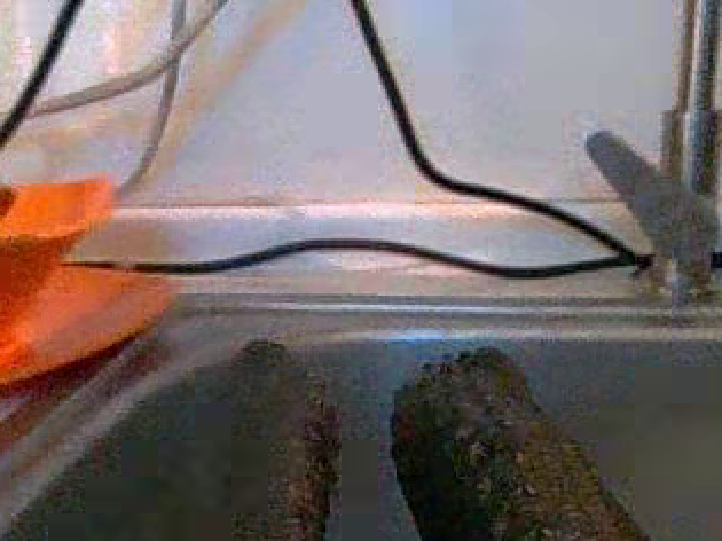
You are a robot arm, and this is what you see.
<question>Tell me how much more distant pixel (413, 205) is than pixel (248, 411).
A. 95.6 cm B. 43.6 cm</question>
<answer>B. 43.6 cm</answer>
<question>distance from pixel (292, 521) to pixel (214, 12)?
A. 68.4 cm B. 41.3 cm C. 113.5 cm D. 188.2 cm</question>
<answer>B. 41.3 cm</answer>
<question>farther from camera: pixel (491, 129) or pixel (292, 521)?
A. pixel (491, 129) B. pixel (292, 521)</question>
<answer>A. pixel (491, 129)</answer>
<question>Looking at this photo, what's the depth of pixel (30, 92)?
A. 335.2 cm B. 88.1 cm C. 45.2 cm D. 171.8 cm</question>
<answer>C. 45.2 cm</answer>
